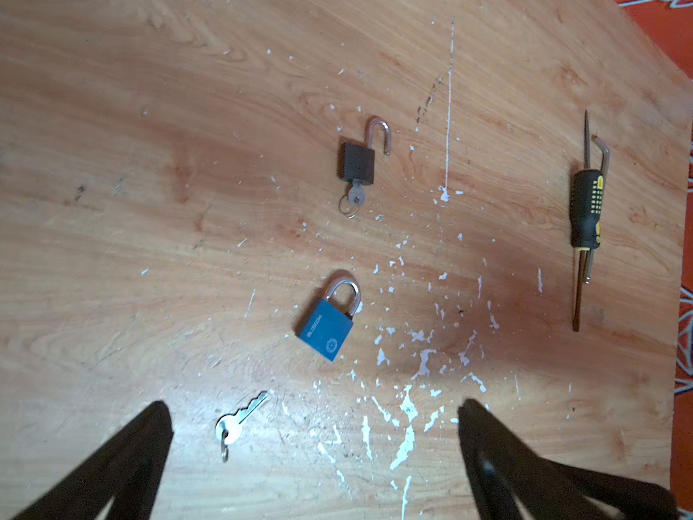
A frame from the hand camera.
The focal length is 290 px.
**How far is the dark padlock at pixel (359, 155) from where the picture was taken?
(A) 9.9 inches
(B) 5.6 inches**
A

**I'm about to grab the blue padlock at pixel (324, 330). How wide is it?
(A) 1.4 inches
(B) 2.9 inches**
A

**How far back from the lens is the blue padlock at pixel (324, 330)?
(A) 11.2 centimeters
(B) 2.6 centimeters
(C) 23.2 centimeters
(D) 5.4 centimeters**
C

